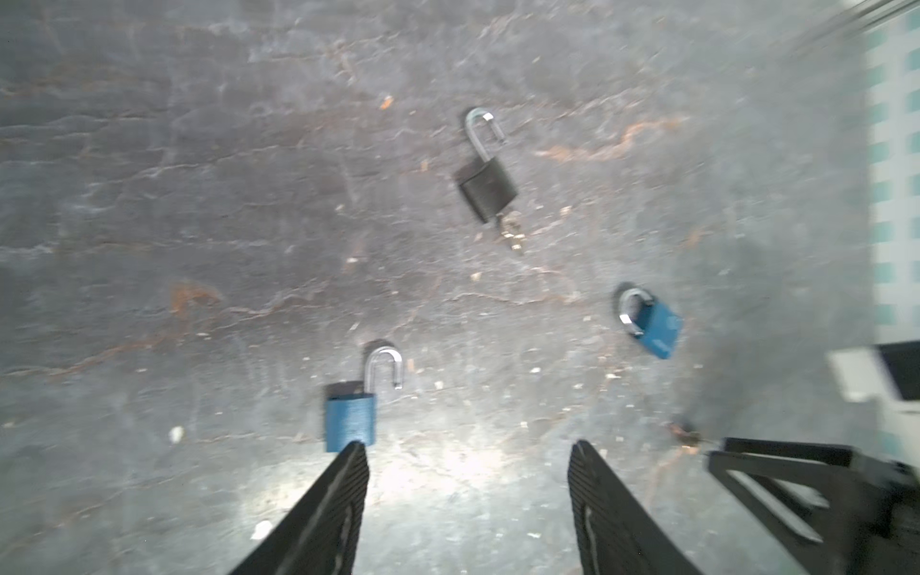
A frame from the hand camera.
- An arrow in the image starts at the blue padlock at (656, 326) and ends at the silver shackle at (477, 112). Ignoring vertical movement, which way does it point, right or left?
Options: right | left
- left
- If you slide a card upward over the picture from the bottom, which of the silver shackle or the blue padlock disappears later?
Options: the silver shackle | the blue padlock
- the silver shackle
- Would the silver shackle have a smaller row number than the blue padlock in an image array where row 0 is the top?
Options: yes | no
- yes
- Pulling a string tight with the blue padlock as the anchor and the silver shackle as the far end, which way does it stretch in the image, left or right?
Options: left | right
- left
